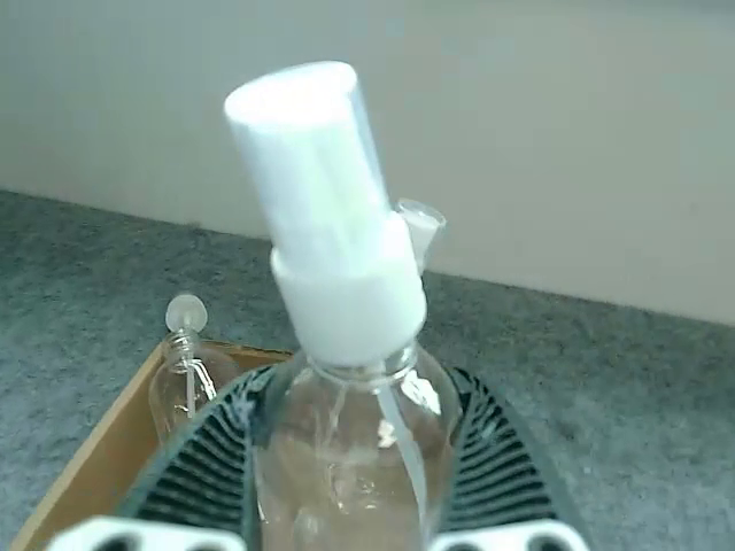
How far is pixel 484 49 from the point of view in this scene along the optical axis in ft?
1.089

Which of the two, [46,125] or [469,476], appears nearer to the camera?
[469,476]

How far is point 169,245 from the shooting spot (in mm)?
414

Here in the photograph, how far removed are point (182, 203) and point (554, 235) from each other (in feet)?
1.000

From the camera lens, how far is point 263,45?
1.185ft

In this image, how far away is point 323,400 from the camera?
0.328ft

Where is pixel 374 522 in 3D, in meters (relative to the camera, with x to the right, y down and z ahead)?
(-0.001, 0.047, 0.099)

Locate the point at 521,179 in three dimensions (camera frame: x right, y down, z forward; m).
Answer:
(0.101, -0.069, 0.369)

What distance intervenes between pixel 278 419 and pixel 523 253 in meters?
0.324

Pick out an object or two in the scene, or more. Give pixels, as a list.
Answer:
- clear bottle [346, 460]

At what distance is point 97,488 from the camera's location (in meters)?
0.209

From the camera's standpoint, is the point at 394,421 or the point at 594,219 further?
the point at 594,219

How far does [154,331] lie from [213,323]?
35mm

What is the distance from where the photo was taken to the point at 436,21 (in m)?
0.330

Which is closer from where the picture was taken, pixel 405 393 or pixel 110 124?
pixel 405 393

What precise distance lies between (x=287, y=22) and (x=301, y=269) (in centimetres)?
31.9

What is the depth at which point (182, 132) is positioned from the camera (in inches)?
16.10

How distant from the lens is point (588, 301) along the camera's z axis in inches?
15.55
